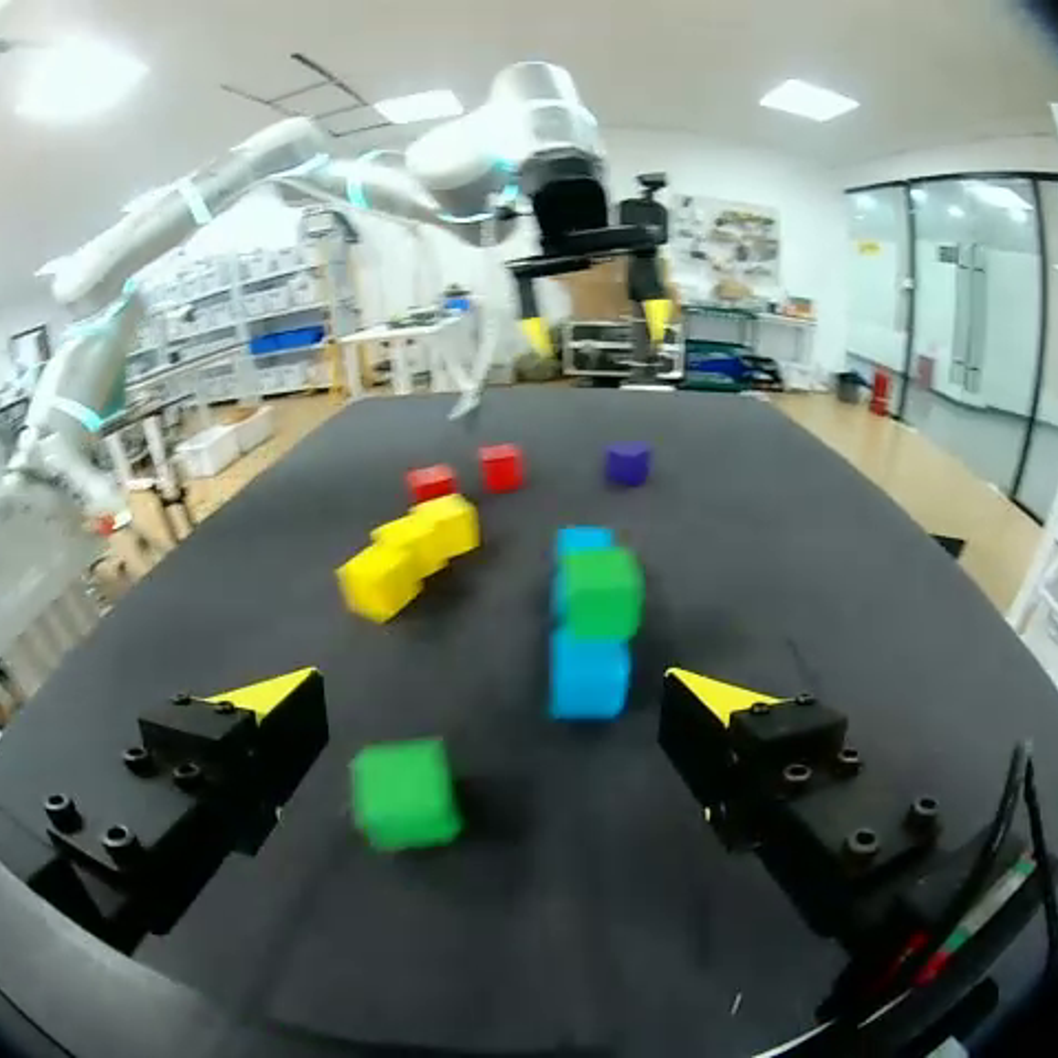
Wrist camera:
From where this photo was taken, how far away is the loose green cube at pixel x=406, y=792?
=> Depth: 13.3cm.
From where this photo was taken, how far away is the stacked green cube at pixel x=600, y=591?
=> Depth: 18.4cm.
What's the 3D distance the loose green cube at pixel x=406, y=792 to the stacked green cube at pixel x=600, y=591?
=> Around 10.7cm, point to point.
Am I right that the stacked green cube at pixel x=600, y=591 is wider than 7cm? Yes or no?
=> no
